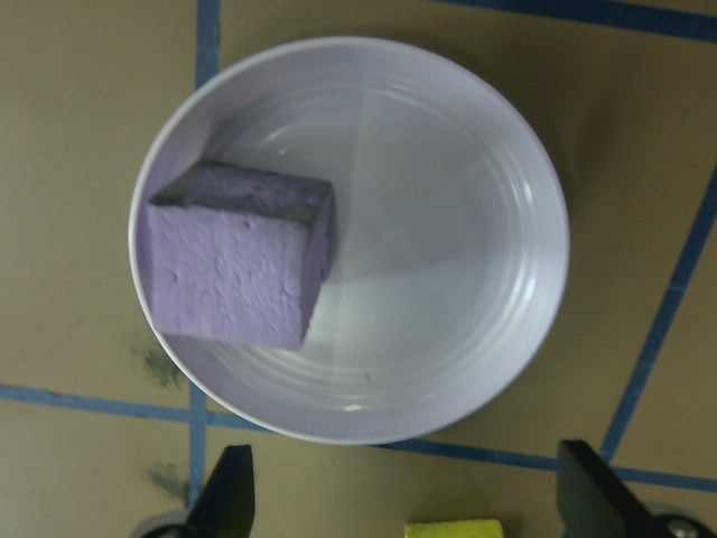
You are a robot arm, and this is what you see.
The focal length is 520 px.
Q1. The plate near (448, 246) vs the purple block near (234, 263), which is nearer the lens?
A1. the purple block

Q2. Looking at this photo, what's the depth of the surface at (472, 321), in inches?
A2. approx. 10.5 in

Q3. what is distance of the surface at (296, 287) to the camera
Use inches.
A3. approx. 7.8 in

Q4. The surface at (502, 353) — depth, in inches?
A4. approx. 10.2 in

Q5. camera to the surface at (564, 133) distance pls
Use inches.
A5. approx. 9.3 in

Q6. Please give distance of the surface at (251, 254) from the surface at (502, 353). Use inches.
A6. approx. 5.4 in

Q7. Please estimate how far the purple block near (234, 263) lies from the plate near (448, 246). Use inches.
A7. approx. 4.2 in

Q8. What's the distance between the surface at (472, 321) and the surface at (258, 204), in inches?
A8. approx. 5.0 in

